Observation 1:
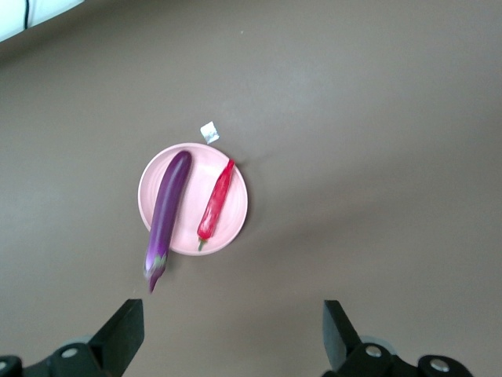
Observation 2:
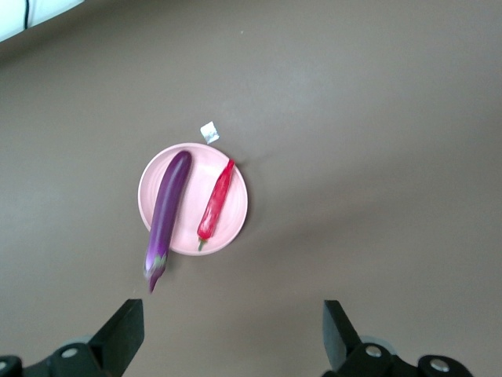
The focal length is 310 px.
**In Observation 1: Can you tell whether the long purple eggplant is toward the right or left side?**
Left.

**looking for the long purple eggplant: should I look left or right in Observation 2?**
Left.

